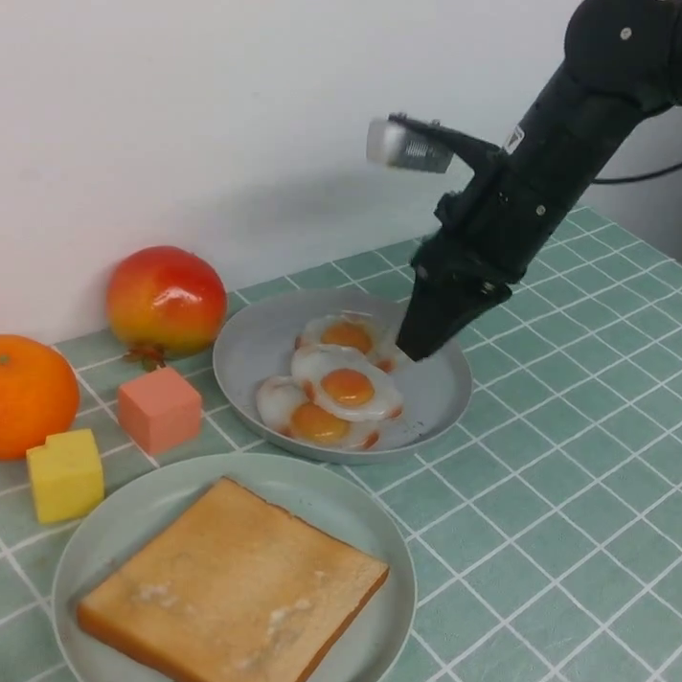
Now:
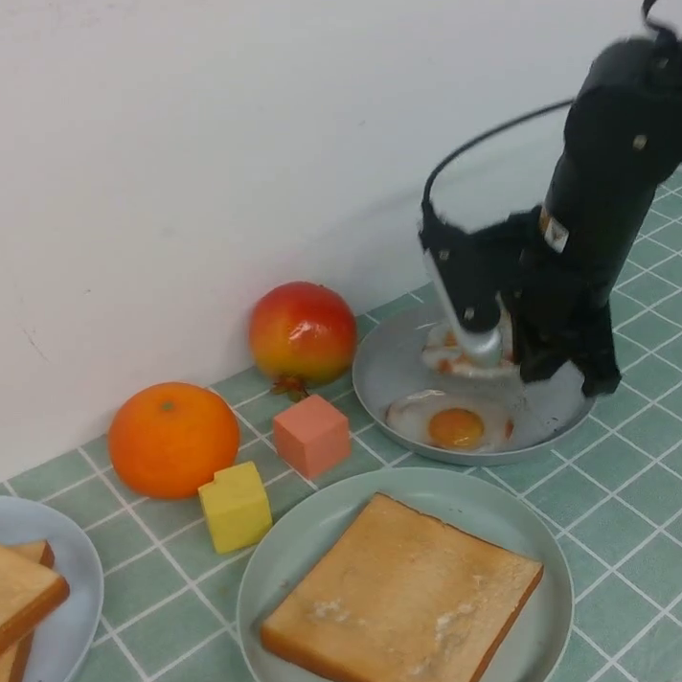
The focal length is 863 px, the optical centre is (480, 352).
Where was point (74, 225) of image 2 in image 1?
out of view
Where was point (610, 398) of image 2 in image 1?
[478, 408]
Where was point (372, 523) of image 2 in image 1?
[215, 507]
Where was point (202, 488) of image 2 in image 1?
[31, 451]
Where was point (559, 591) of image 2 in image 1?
[402, 594]
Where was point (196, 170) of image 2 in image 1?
[70, 112]
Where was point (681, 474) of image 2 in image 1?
[537, 489]
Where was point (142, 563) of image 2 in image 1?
out of view
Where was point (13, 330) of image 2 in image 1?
out of view
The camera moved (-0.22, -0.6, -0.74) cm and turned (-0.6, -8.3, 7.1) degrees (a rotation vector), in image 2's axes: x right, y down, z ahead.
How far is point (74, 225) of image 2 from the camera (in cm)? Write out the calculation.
Match in image 1: out of view, so can't triangulate
Depth by eye ~ 51.6 cm
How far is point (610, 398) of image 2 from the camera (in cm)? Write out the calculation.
Match in image 1: (478, 408)
Lens distortion: small
Without the rotation = (478, 408) rotated by (0.6, 8.3, -7.1) degrees = (610, 392)
Shift in y = 392 - 398 = -6 px, too small to triangulate
Depth by eye ~ 68.6 cm
